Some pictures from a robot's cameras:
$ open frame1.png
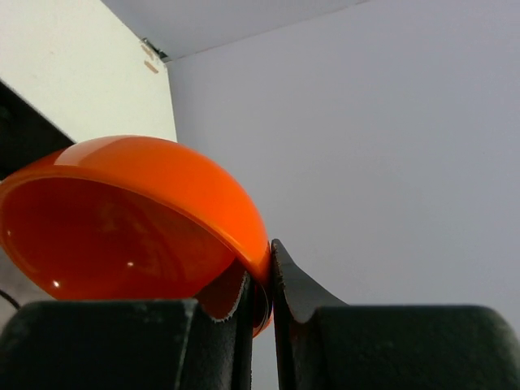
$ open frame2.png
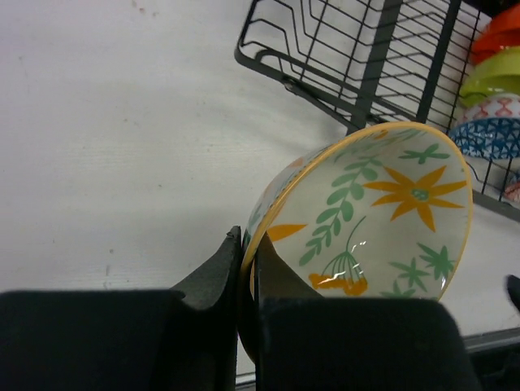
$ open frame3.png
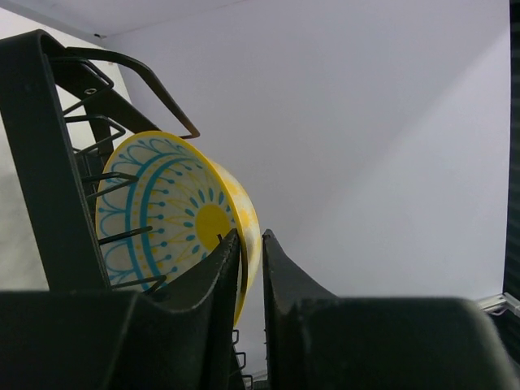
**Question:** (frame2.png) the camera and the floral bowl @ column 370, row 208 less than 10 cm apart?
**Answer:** No

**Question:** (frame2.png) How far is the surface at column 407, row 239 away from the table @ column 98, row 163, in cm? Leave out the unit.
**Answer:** 33.5

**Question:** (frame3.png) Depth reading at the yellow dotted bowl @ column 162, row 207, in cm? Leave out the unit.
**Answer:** 20.1

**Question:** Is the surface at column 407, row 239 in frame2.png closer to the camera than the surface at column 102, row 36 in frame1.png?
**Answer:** Yes

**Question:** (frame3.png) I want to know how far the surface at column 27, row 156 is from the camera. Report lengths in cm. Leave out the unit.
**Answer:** 10.4

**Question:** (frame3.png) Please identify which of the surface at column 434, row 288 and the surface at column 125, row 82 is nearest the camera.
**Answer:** surface at column 125, row 82

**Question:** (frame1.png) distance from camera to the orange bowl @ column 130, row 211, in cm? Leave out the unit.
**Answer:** 15.9

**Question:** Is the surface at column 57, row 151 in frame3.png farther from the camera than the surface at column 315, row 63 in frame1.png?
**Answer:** No

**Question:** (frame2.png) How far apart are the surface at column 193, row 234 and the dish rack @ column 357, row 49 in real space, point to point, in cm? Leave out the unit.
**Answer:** 34.4

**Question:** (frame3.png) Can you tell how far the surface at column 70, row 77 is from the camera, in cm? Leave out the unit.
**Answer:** 13.7

